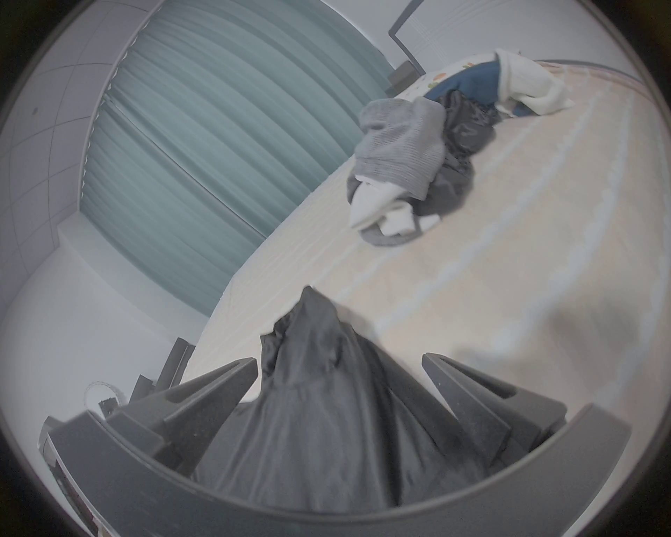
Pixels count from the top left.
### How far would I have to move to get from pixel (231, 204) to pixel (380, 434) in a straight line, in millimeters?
I'd say 1707 mm.

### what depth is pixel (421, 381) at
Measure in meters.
About 0.113 m from the camera.

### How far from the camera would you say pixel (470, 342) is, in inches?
The camera is 4.1 in from pixel (470, 342).

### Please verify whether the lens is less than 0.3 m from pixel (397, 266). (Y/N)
Y

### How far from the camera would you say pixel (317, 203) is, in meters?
The depth is 0.768 m.

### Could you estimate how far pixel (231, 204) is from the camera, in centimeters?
About 137.2 cm from the camera.

